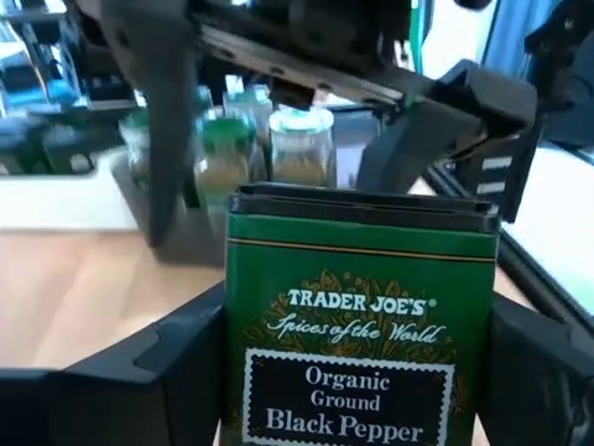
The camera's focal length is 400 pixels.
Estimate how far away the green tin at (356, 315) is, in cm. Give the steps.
Physical size ≈ 5.3 cm
Opposite edges: (228, 315), (488, 315)
Apparent size = 488 - 228 = 260 px
Distance = focal length * physical size / apparent size = 400 * 5.3 / 260 = 8.2 cm
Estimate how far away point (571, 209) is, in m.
1.684
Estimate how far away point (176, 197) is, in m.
0.141
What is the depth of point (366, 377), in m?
0.081
